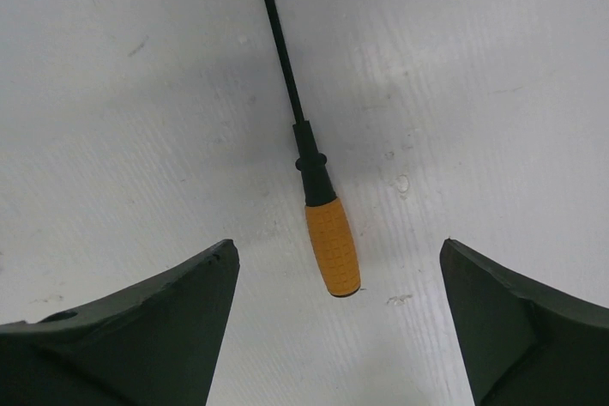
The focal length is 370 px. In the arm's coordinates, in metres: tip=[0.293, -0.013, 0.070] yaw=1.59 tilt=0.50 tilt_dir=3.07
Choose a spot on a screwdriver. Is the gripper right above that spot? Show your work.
Screwdriver: at (328, 229)
Going straight down, the gripper lands at: (336, 204)
Error right in the picture ~ -0.005 m
Error up in the picture ~ -0.012 m
Picture right, in the arm's axes = (cos(yaw), sin(yaw)) = (cos(1.59), sin(1.59)) = (-0.019, 1.000)
Picture up, in the arm's axes = (-sin(yaw), cos(yaw)) = (-1.000, -0.019)
Move = error right * picture right + error up * picture up = -0.005 * (-0.019, 1.000) + (-0.012) * (-1.000, -0.019) = (0.012, -0.005) m
New position = tip + move = (0.293, -0.013) + (0.012, -0.005) = (0.305, -0.018) m
Length of the move = sqrt(0.012**2 + (-0.005)**2) = 0.013 m
Lined up (within 0.02 m)? 0.013 < 0.02, so yes
